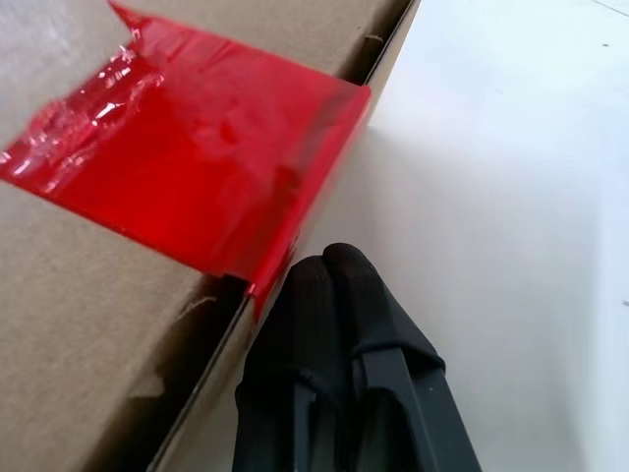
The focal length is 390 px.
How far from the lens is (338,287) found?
0.07 meters

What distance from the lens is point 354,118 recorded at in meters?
0.07

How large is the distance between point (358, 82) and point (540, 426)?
9.4 centimetres

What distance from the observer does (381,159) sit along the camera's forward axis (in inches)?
5.70

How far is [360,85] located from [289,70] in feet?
0.05

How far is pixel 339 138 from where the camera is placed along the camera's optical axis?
2.57 inches

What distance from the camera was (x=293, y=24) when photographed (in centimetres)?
7.8

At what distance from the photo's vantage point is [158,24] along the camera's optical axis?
0.08 meters

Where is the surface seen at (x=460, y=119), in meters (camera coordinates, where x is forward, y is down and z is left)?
(0.158, -0.045, -0.062)

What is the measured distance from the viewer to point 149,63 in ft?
0.24

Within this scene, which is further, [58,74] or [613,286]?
[613,286]

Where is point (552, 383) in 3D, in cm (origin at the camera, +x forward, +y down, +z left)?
(10.2, 4.0, -6.5)

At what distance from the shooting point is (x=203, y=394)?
0.06 m

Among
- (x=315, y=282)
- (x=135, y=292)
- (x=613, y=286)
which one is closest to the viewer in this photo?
(x=135, y=292)

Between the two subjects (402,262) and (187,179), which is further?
(402,262)

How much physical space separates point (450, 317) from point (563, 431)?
0.04 metres

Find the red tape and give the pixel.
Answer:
[196, 166]

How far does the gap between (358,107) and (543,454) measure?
9.3cm
